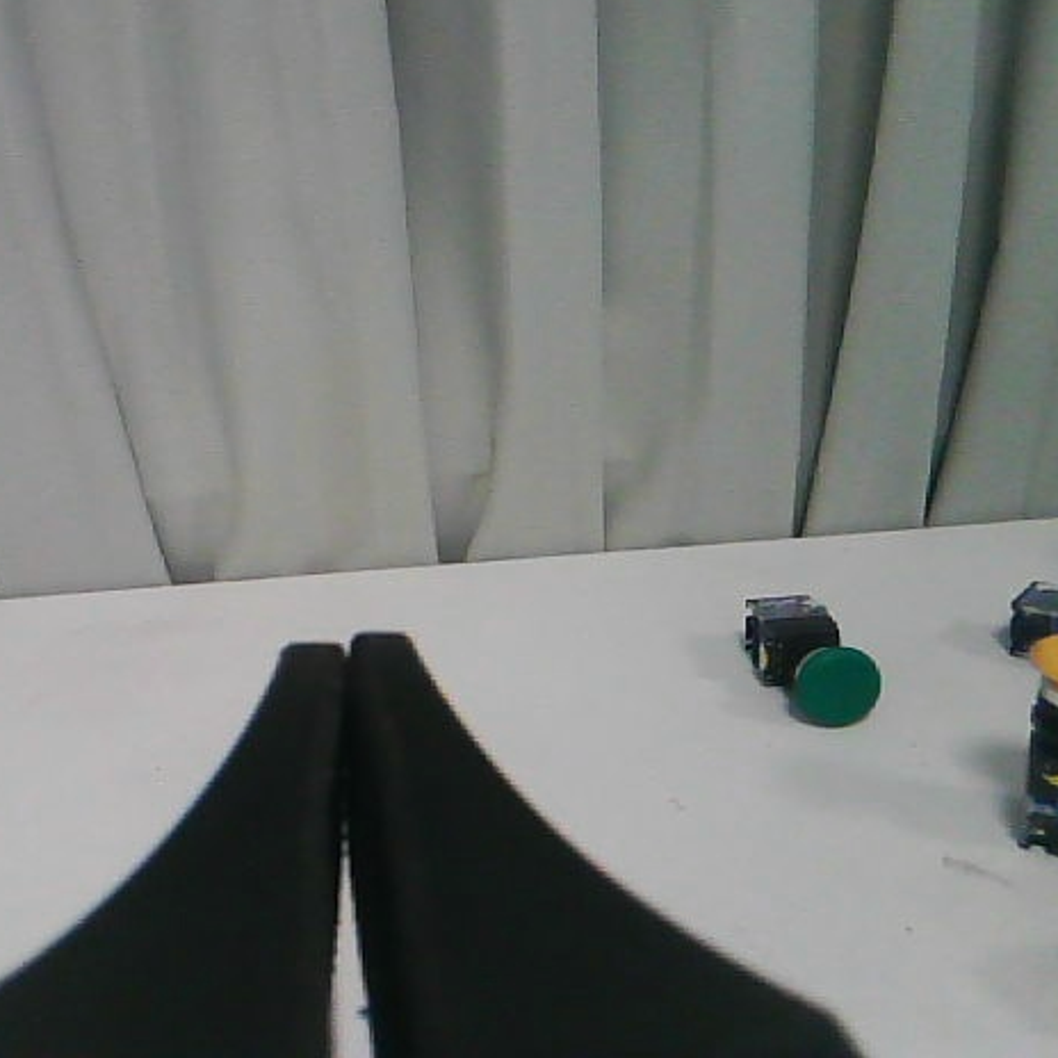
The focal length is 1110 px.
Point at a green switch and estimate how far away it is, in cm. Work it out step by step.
Location: (810, 660)
Edges: (835, 648), (835, 726)
Size in the image = 726 - 648 = 78 px
Actual size ≈ 3.7 cm
Depth = focal length · actual size / size in the image = 1110 · 3.7 / 78 = 52.7 cm
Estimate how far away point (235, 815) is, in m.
0.08
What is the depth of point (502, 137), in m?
0.58
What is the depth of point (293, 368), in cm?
64.9
